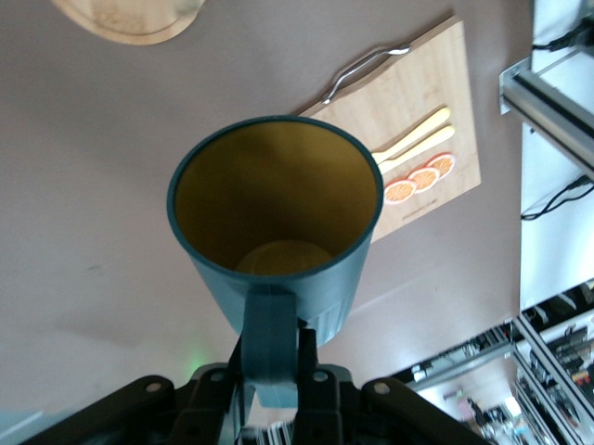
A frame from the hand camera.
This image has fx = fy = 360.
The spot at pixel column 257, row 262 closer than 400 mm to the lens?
yes
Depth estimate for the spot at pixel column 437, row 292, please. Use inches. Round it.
I'd estimate 40 in.
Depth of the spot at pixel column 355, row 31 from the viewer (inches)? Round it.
Looks like 15 in.
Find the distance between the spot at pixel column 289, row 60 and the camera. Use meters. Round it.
0.39 m, roughly.
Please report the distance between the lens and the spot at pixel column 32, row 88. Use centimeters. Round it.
The spot at pixel column 32, row 88 sits about 34 cm away.
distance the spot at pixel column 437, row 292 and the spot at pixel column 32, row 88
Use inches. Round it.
About 39 in apart.
